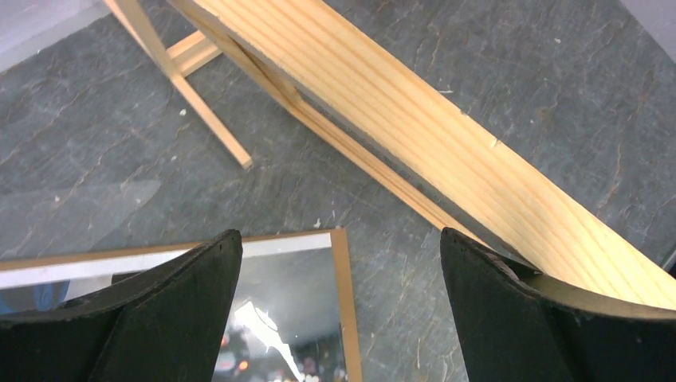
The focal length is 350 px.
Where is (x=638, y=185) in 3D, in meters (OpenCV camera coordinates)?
(0.425, -0.009, 0.491)

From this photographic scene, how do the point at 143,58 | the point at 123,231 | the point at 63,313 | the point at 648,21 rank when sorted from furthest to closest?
the point at 648,21 → the point at 143,58 → the point at 123,231 → the point at 63,313

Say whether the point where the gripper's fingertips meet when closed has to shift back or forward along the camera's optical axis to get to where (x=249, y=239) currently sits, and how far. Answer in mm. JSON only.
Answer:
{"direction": "forward", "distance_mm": 234}

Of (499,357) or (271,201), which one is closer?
(499,357)

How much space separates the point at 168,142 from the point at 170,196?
6.3 cm

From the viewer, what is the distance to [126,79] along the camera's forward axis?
1.288ft

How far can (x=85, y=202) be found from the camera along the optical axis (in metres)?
0.36

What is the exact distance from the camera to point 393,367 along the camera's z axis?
39.0 centimetres

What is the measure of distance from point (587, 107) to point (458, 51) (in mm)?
211

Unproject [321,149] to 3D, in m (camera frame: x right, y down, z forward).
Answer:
(-0.026, -0.052, 0.419)

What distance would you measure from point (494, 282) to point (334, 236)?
31.0 cm

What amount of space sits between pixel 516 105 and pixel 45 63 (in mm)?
583

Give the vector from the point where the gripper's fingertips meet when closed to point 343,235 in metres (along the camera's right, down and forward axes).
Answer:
(0.003, 0.032, 0.252)

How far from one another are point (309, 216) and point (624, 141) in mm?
473

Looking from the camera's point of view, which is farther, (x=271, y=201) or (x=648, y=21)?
(x=648, y=21)

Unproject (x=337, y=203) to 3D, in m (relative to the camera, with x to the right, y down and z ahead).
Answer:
(-0.007, 0.013, 0.411)

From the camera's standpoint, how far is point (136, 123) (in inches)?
15.21

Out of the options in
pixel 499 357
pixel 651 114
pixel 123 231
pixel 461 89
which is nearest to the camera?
pixel 499 357

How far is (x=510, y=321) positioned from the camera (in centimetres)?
8.5

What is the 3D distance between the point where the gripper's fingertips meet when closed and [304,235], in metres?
0.25

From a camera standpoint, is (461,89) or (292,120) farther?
(461,89)

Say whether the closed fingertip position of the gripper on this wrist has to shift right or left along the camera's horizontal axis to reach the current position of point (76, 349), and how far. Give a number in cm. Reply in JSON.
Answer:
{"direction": "left", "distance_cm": 4.2}

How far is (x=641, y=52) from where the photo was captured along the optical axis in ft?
1.75

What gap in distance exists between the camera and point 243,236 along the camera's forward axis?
0.39 metres

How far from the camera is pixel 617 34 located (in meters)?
0.53

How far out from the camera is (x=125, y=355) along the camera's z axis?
69mm

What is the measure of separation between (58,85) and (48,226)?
0.514 feet
